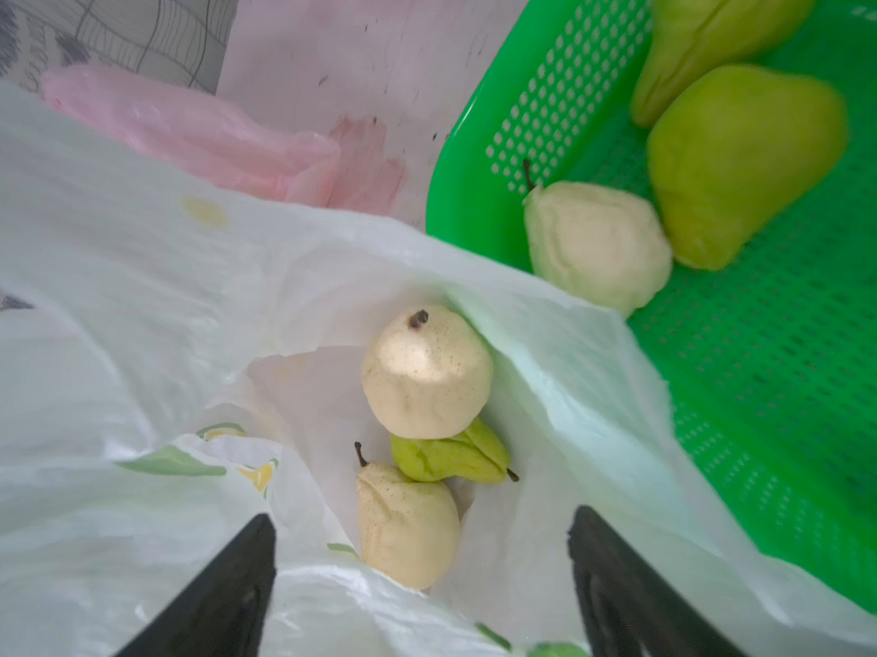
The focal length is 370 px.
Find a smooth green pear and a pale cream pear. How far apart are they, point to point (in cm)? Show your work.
Smooth green pear: pixel (741, 164), depth: about 16.3 cm
Pale cream pear: pixel (427, 369), depth: about 19.1 cm
Offset in the image plane: about 16.4 cm
Depth offset = 19.1 - 16.3 = 2.8 cm
Straight-line distance = sqrt(offset in the image plane^2 + depth offset^2) = sqrt(16.4^2 + 2.8^2) = 16.6 cm
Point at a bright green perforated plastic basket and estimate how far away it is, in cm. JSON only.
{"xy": [809, 399], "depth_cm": 19.8}
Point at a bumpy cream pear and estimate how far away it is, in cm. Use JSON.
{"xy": [598, 245], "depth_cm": 18.7}
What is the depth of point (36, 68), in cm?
36.6
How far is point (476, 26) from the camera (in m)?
0.295
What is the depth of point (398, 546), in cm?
23.9
